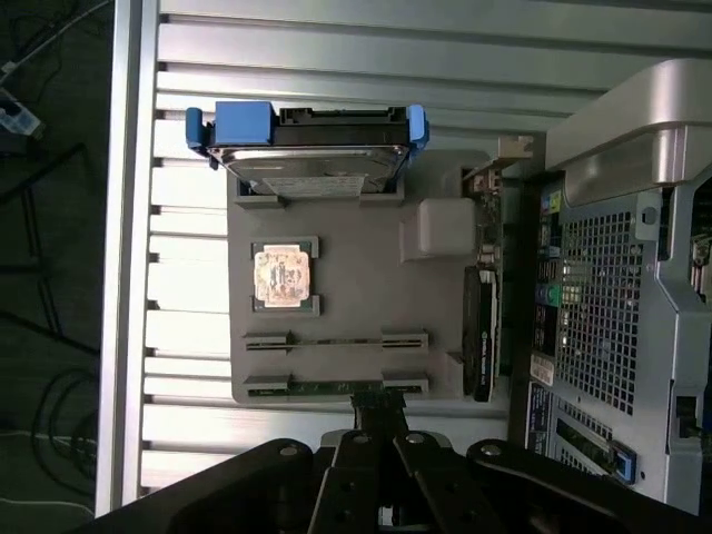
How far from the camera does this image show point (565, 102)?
1.215ft

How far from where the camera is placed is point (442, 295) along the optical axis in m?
0.361

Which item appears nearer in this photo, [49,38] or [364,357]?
[364,357]

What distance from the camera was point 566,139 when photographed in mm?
285

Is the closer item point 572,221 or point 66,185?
point 572,221

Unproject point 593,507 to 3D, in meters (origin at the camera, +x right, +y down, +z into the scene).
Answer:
(0.045, 0.044, 0.082)

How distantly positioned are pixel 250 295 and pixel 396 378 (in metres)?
0.135

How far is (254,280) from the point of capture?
34.6 cm

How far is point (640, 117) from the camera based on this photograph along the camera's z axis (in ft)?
0.702

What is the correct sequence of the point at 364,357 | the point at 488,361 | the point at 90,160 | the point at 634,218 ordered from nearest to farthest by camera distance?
the point at 634,218 < the point at 488,361 < the point at 364,357 < the point at 90,160

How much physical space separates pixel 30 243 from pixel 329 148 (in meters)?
1.323

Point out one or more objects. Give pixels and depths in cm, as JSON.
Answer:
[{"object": "ram", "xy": [327, 388], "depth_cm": 34.8}, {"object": "holder", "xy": [367, 289], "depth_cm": 36.0}]

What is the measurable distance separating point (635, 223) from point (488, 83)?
204 millimetres

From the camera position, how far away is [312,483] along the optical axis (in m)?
0.098

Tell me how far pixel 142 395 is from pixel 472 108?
1.213ft

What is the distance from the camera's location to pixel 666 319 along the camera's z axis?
209mm

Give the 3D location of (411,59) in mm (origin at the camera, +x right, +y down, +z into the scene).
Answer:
(47, -180, 367)

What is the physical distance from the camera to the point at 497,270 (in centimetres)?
28.9
